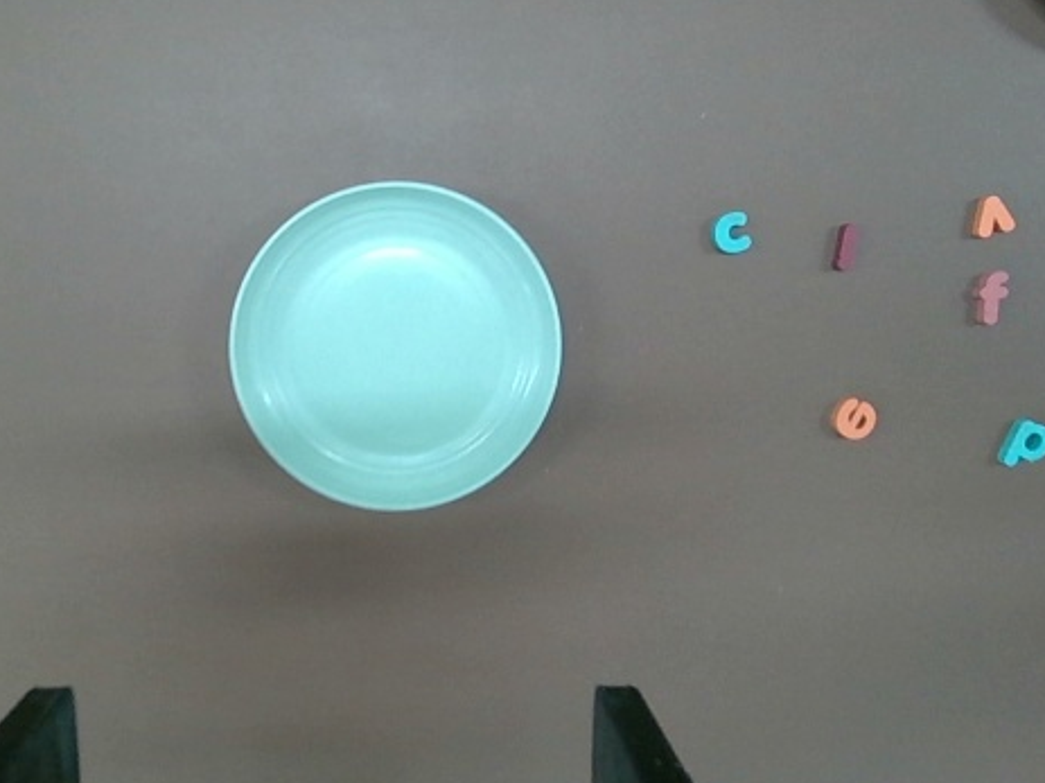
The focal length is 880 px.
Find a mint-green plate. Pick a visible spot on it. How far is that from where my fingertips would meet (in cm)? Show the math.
Where the fingertips would meet: at (338, 706), depth ≈ 16.4 cm
Mint-green plate: at (393, 326), depth ≈ 53.8 cm
Ahead = object depth − fingertip depth = 53.8 − 16.4 = 37.4 cm
Right of the fingertips ≈ 1.1 cm
Down from the fingertips ≈ -9.3 cm
Straight-line distance = √(ahead² + right² + down²) = √(37.4² + 1.1² + (-9.3)²) = 38.6 cm
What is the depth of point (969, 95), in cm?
52.9
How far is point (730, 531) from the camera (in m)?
0.568
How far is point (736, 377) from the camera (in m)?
0.553
